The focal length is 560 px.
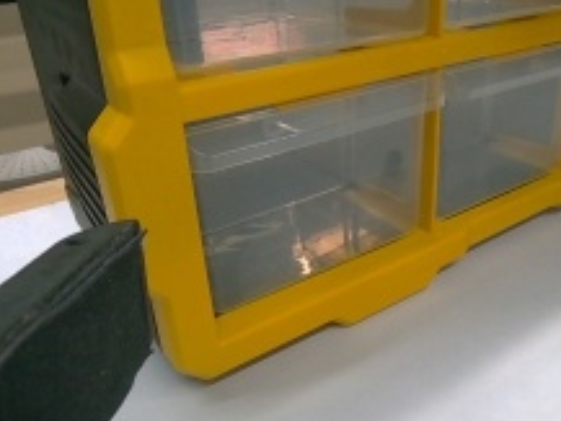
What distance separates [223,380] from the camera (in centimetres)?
23.3

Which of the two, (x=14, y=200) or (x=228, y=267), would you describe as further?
(x=14, y=200)

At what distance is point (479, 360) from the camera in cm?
22.6

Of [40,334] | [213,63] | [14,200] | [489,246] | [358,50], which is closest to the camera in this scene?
[40,334]

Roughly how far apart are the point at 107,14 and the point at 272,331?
13.0 centimetres

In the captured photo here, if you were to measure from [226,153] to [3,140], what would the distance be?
1230mm

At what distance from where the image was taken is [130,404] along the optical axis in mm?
225

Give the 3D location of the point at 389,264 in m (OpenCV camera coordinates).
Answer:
(0.050, 0.025, 0.254)

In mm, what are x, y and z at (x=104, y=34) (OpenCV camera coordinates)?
(-49, -49, 164)

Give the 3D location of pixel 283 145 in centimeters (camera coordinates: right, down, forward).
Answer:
(0.2, -2.3, 20.0)

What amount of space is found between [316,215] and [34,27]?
0.467 ft

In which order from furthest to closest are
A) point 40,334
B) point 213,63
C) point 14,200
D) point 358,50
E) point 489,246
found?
1. point 14,200
2. point 489,246
3. point 358,50
4. point 213,63
5. point 40,334

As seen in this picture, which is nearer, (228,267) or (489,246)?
(228,267)

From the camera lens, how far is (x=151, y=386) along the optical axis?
9.20 inches

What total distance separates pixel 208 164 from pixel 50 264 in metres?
0.11

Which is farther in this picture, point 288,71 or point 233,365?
point 233,365

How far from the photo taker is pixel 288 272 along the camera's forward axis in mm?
240

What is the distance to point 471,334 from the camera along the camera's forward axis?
0.789 feet

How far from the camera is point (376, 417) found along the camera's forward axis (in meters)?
0.21

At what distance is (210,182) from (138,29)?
60mm

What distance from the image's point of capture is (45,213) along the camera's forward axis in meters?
0.38

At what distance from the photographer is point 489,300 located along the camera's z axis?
26.0cm
